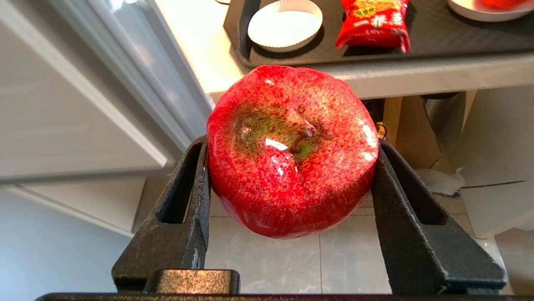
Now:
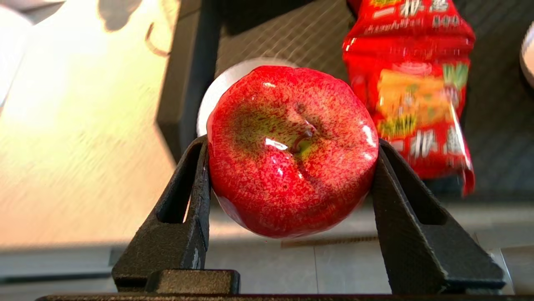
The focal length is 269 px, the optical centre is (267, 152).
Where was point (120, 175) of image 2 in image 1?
[200, 68]
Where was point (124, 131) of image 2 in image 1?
[203, 46]
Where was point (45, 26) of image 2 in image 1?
out of view
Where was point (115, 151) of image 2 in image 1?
[197, 56]
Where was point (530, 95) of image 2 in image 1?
[452, 19]
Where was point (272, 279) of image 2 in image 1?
[279, 255]
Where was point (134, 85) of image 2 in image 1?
[209, 24]
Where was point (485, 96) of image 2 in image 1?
[427, 20]
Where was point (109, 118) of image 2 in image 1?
[193, 40]
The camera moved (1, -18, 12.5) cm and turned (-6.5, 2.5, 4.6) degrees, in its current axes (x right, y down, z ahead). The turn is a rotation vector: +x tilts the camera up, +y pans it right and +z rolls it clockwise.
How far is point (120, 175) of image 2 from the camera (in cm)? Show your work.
Same point in image 1: (200, 68)
Lens distortion: small
Corrected for the turn = (200, 68) rotated by (6.5, -2.5, -4.6) degrees = (176, 38)
Parallax in y = 38 - 175 = -137 px
Pixels from centre = 38 - 152 = -114 px
Depth = (focal length * move down - pixels from centre * move ahead) / parallax = (269 * (-18) - (-114) * 12.5) / (-137) = (-4842 - (-1425)) / (-137) = -3417 / (-137) = 24.9 cm
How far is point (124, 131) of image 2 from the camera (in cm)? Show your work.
Same point in image 1: (203, 46)
Lens distortion: small
Corrected for the turn = (203, 46) rotated by (6.5, -2.5, -4.6) degrees = (177, 14)
Parallax in y = 14 - 131 = -117 px
Pixels from centre = 14 - 152 = -138 px
Depth = (focal length * move down - pixels from centre * move ahead) / parallax = (269 * (-18) - (-138) * 12.5) / (-117) = (-4842 - (-1725)) / (-117) = -3117 / (-117) = 26.6 cm
